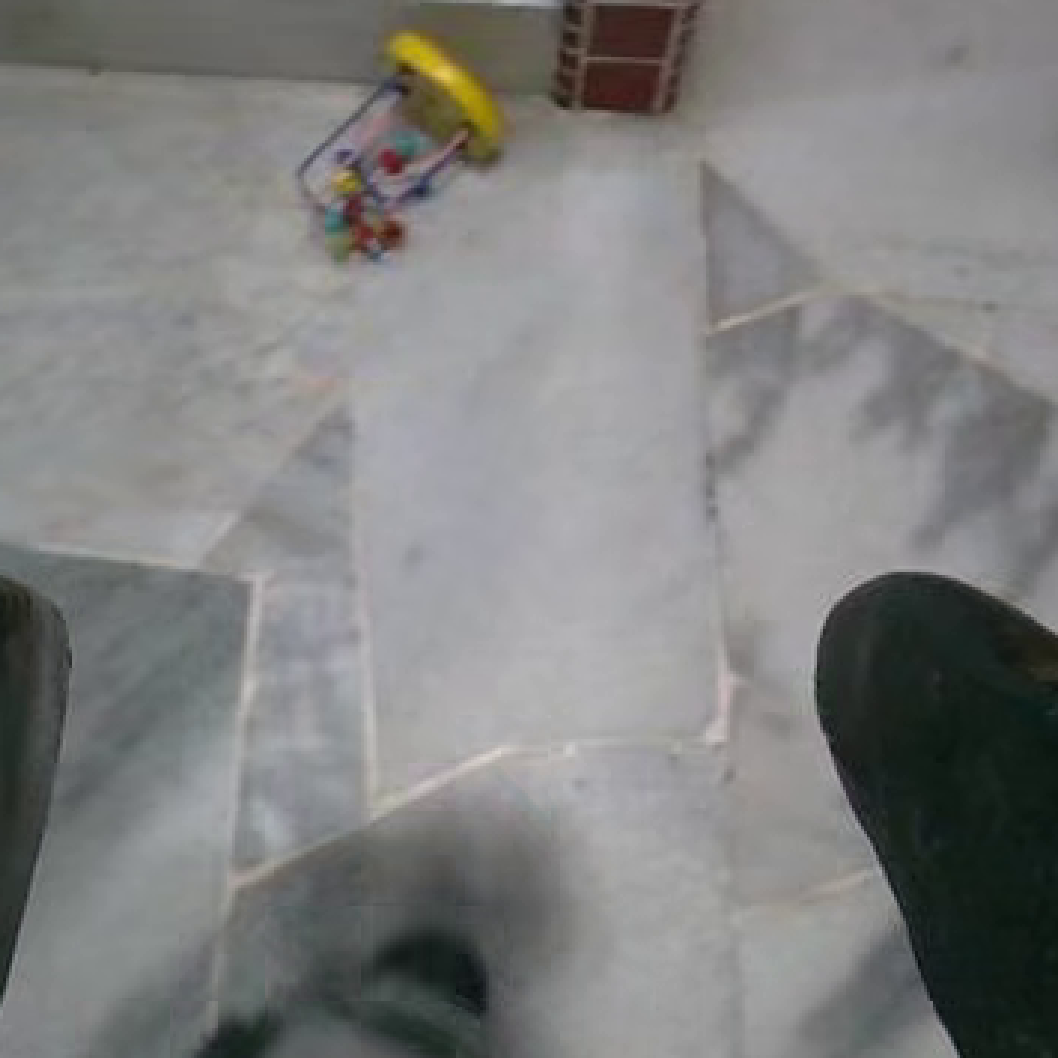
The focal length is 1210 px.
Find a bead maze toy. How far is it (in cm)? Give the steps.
Pixel: (430, 117)
Edges: (319, 221), (469, 71)
Apparent size = sqrt((469 - 319)^2 + (221 - 71)^2) = 212 px
Real size ≈ 13.0 cm
Distance from the camera = focal length * real size / apparent size = 1210 * 13.0 / 212 = 74.2 cm
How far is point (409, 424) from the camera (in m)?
0.716
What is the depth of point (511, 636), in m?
0.679
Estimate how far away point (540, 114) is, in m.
0.757
